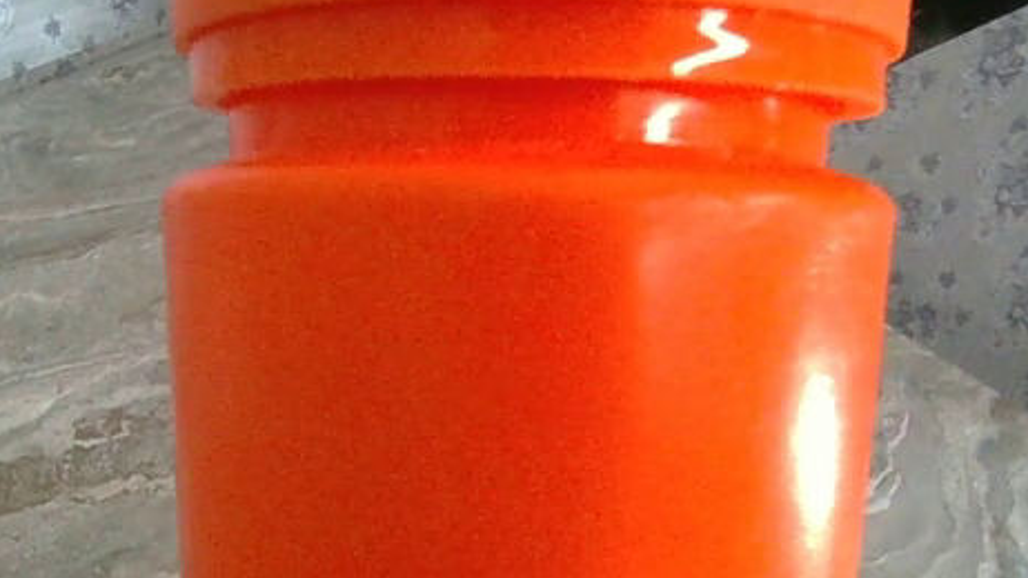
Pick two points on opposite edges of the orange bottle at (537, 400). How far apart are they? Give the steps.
Physical span: about 4.7 cm
Endpoints: (176, 400), (875, 400)
Span in pixels = 875 - 176 = 699 px
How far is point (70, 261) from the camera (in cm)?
43.5
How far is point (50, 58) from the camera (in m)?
0.539
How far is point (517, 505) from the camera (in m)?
0.050
